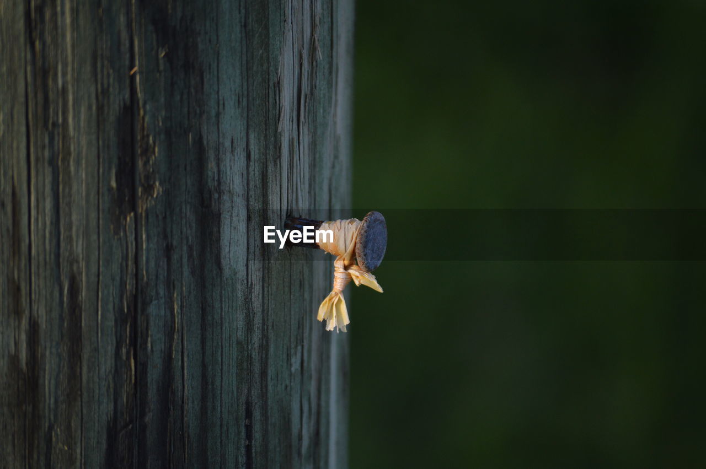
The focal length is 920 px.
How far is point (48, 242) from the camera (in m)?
0.216
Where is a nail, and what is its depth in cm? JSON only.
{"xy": [363, 242], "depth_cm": 25.9}
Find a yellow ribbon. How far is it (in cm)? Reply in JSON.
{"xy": [342, 271], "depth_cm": 26.5}
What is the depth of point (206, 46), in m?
0.227
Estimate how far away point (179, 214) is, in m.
0.222
